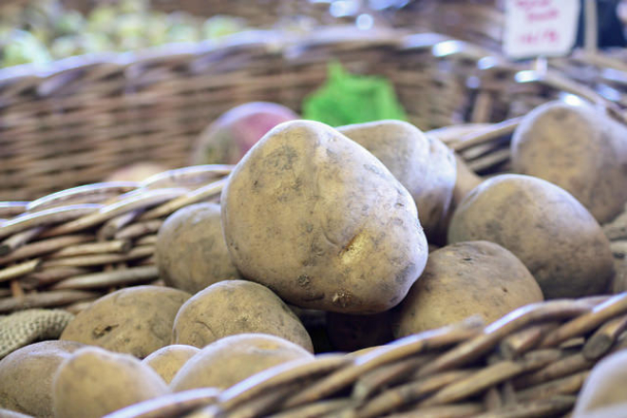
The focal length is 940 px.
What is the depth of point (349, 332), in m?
0.470
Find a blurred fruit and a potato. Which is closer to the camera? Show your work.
Blurred fruit: at (238, 132), depth ~ 70.3 cm
Potato: at (322, 221), depth ~ 42.7 cm
Comparison: 42.7 < 70.3
Closer to the camera: potato
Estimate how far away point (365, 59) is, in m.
0.856
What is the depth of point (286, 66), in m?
0.847
